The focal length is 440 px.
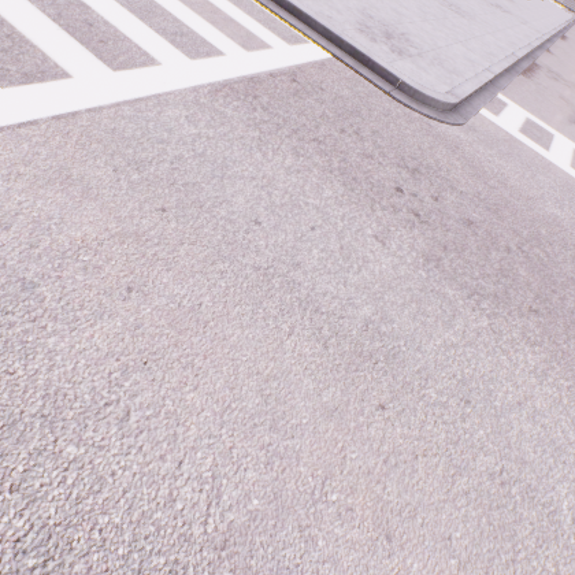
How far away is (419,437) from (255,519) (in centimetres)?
157

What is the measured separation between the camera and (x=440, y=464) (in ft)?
11.7

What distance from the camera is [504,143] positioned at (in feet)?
31.7

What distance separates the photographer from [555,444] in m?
4.31

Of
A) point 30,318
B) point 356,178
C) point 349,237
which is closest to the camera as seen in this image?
point 30,318

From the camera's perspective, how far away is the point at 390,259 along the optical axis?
5.03 meters

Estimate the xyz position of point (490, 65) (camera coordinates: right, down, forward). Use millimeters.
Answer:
(6016, -6679, 13229)

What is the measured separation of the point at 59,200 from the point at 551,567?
4.66 m

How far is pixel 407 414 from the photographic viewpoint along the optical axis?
3.74 metres

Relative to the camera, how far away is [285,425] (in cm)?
317

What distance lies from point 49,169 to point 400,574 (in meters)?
4.01

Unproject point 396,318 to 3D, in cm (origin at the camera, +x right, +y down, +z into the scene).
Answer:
(105, 29, 443)

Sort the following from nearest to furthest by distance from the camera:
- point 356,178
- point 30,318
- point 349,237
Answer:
point 30,318
point 349,237
point 356,178

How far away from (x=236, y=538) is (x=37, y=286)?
6.78 feet

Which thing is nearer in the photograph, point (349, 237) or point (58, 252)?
point (58, 252)

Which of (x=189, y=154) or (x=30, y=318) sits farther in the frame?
(x=189, y=154)

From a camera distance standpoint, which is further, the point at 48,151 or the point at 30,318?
the point at 48,151

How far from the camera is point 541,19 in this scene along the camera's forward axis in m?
31.1

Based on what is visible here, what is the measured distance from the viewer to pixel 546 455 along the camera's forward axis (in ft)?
13.7

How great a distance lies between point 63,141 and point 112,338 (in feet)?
7.10

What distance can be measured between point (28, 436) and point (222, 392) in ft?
4.00

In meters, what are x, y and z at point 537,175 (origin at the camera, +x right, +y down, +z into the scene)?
(4.98, -2.28, 9.13)

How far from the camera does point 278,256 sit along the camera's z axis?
4226 mm
